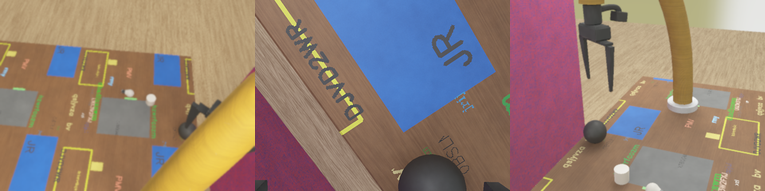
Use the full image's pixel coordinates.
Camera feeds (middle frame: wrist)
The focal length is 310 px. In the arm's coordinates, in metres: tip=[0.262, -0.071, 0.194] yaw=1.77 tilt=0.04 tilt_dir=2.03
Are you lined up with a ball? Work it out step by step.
Ball: at (431, 189)
Spot straight below the gripper: (372, 128)
Gap right in the picture ≈ 0.044 m
Gap up in the picture ≈ -0.033 m
Picture right, in the arm's axes = (cos(yaw), sin(yaw)) = (cos(1.77), sin(1.77)) = (-0.198, 0.980)
Picture up, in the arm's axes = (-sin(yaw), cos(yaw)) = (-0.980, -0.198)
Move = gap right * picture right + gap up * picture up = 0.044 * (-0.198, 0.980) + (-0.033) * (-0.980, -0.198) = (0.024, 0.050) m
Goal = tip + move = (0.262, -0.071) + (0.024, 0.050) = (0.286, -0.021) m
Length of the move = sqrt(0.024^2 + 0.050^2) = 0.055 m
Lined up (within 0.02 m)? 0.055 >= 0.02, so no
